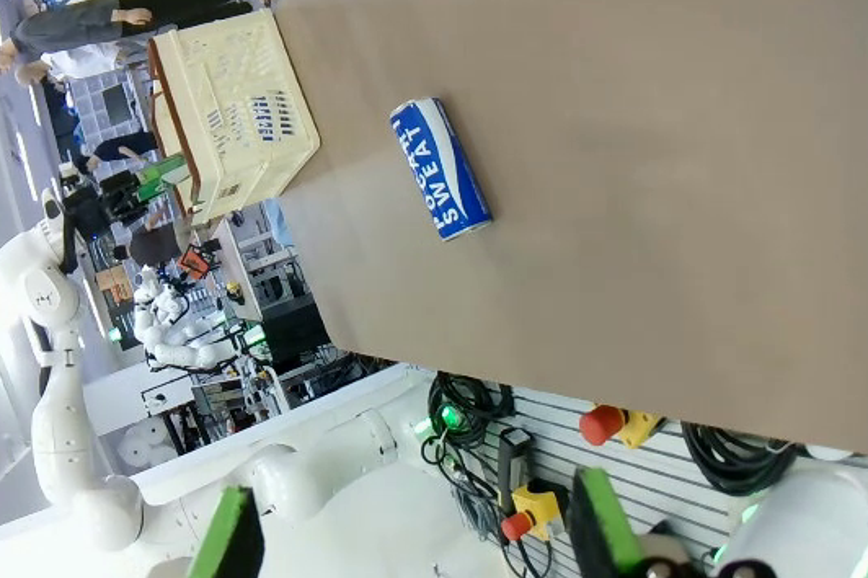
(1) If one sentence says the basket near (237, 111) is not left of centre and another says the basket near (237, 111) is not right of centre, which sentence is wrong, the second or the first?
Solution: the first
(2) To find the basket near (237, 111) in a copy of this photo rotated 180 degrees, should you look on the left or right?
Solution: right
